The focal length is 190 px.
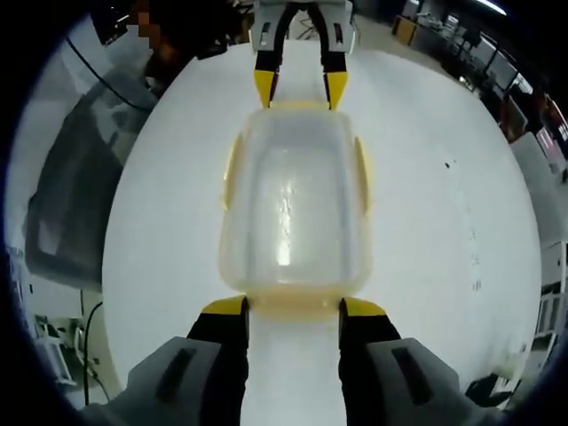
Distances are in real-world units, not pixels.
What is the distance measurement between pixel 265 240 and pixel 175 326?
15.3 centimetres

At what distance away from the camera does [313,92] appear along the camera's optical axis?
275 mm

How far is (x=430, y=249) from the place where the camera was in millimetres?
188

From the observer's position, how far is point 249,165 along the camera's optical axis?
0.218 m

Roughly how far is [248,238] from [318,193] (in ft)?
0.300

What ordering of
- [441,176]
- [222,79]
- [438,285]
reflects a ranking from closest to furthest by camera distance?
[438,285], [441,176], [222,79]

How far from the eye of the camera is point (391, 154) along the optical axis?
0.760 feet

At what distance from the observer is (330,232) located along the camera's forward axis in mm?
195

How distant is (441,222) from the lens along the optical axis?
0.199 m

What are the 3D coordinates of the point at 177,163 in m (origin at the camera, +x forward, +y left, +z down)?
(0.229, 0.164, -0.076)

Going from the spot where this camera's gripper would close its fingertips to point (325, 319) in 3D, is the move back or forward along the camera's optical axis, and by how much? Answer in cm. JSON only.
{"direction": "forward", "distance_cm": 4.0}

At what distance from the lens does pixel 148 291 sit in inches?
6.75

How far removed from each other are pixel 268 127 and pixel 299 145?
0.055 m

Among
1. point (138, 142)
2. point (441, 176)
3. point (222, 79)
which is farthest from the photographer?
point (222, 79)

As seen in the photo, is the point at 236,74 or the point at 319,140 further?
the point at 236,74

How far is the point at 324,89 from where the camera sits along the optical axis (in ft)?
0.919

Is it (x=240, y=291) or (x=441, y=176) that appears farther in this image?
(x=441, y=176)

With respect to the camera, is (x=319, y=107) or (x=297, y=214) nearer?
(x=297, y=214)

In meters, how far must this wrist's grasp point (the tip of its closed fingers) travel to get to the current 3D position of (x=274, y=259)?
0.066

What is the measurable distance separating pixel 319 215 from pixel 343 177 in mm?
57

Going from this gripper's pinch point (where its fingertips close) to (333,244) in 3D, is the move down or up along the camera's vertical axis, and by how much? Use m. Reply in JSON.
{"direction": "up", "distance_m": 0.026}

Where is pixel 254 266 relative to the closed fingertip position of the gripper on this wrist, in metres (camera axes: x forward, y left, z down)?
(0.057, 0.049, -0.004)

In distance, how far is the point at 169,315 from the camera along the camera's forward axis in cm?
16.4

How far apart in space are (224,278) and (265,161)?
0.474 ft

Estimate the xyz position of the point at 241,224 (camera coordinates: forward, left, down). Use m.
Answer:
(0.199, 0.053, 0.009)

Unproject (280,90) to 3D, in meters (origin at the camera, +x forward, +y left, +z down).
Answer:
(0.277, 0.020, -0.219)

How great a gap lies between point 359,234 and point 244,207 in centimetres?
13.0
